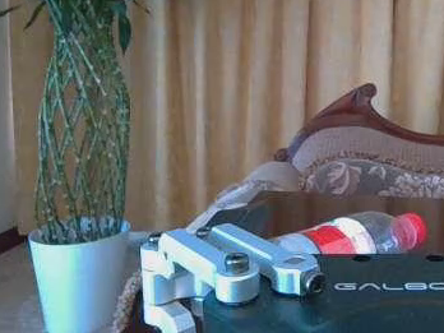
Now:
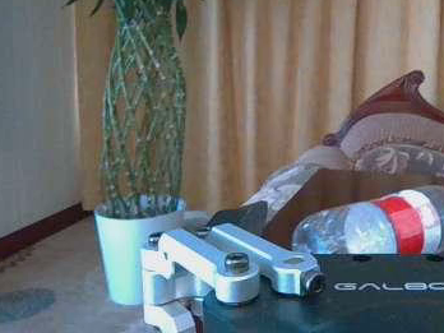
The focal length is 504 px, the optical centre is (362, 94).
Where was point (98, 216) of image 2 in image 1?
[33, 242]
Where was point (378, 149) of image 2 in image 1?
[330, 164]
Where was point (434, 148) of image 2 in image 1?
[386, 162]
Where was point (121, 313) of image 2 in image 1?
out of view
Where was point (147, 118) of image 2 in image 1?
[87, 136]
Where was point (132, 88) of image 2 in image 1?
[70, 105]
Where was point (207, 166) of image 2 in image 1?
[154, 184]
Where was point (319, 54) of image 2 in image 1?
[271, 67]
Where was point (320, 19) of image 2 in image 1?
[272, 32]
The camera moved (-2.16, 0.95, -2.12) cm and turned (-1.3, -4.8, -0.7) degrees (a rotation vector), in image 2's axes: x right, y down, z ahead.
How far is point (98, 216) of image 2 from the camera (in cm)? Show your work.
Match in image 1: (33, 242)
Lens distortion: too large to triangulate
Estimated depth ≈ 181.5 cm
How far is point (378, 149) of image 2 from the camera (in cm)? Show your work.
Match in image 1: (330, 164)
Lens distortion: small
With the camera's turn undone = (330, 164) rotated by (1.3, 4.8, 0.7) degrees = (372, 152)
Disparity in x = 372 - 378 = -6 px, too small to triangulate
Estimated depth ≈ 166.0 cm
